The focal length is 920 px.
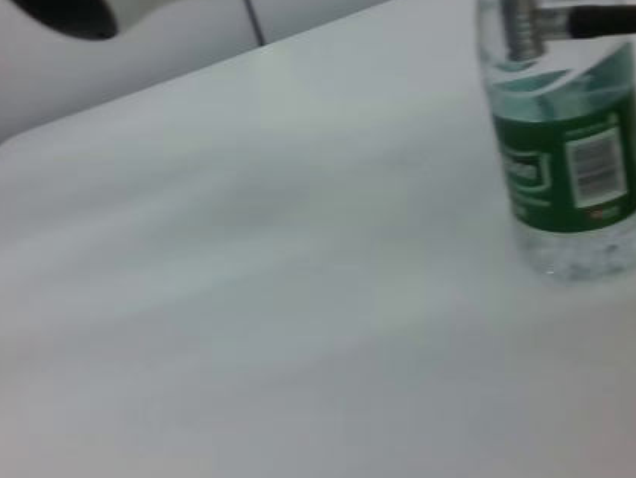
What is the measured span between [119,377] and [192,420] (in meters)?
0.057

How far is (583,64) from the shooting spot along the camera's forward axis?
0.350m

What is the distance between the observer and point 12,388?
0.450m

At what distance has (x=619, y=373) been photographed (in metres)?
0.349

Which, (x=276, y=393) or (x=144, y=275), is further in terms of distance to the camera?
(x=144, y=275)

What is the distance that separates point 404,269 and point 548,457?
0.457 ft

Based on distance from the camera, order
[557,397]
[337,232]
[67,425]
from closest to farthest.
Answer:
[557,397]
[67,425]
[337,232]

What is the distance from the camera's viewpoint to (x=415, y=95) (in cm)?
61.0

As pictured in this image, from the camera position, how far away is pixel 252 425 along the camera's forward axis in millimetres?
380

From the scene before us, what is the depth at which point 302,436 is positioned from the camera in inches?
14.44

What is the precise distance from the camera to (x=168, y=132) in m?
0.673

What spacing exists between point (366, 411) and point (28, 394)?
173 mm

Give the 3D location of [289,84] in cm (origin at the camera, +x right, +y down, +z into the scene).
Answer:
(-2.2, -11.5, 68.8)

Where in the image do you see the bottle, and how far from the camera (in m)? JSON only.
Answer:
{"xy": [569, 153], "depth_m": 0.364}

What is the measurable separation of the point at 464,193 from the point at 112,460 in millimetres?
224

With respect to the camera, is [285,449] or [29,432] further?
[29,432]

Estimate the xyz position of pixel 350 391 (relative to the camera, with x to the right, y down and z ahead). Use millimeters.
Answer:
(13, 63, 381)

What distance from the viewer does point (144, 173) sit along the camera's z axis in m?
0.623
